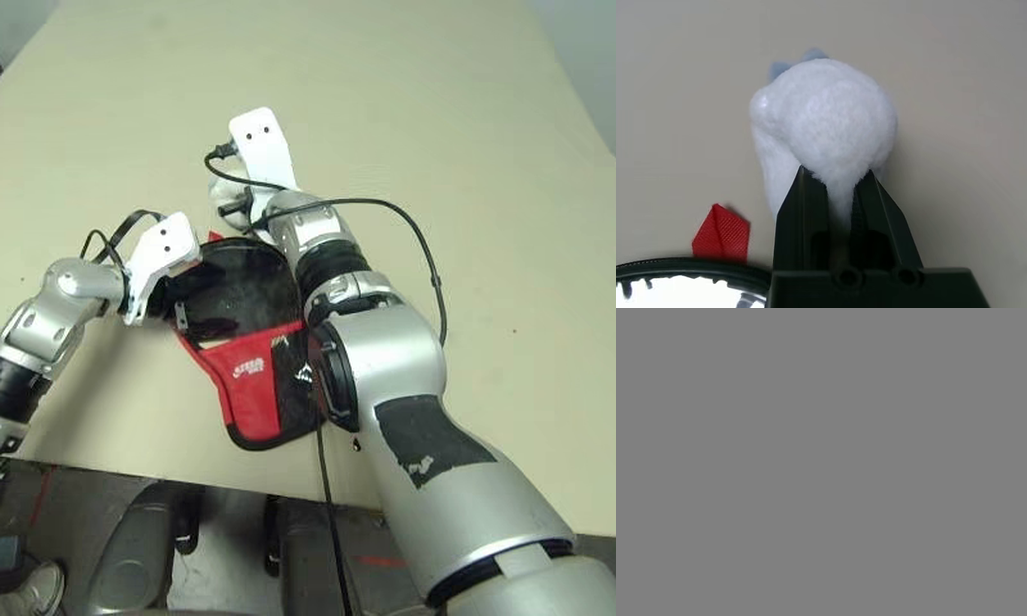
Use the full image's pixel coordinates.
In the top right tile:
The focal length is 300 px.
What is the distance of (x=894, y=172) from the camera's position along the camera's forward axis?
18.8 cm

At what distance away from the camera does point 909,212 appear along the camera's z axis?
0.179m

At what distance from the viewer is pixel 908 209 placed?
7.06 inches

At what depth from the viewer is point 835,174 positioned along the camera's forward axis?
4.46 inches

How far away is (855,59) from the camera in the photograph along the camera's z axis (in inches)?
8.24

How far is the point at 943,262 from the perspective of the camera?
0.552 feet
